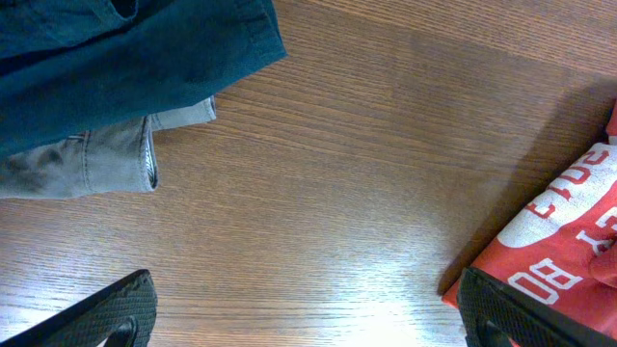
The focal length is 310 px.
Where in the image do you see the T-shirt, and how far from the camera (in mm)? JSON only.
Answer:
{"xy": [570, 231], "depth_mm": 271}

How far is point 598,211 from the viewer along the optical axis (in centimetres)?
26.5

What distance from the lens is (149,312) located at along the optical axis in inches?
3.64

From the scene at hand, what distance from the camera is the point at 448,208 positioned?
28.5cm

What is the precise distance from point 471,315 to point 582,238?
0.27 meters

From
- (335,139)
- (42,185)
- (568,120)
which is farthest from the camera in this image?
(568,120)

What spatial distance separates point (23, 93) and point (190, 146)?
9.7 cm

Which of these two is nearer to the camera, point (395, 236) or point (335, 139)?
point (335, 139)

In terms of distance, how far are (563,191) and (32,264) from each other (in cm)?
44.3

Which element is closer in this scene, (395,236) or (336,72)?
(336,72)

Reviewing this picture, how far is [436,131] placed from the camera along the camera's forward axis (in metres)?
0.26

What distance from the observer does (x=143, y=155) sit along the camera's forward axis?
18.4cm

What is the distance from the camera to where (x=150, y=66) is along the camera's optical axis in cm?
15.5

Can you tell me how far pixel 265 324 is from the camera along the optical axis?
28.6cm

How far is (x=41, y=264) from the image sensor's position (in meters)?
0.24

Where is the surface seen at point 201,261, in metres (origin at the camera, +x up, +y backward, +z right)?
(-0.073, -0.260, -0.089)

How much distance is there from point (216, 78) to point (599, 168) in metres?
0.32

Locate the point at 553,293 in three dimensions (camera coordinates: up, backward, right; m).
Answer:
(-0.106, -0.275, 0.218)
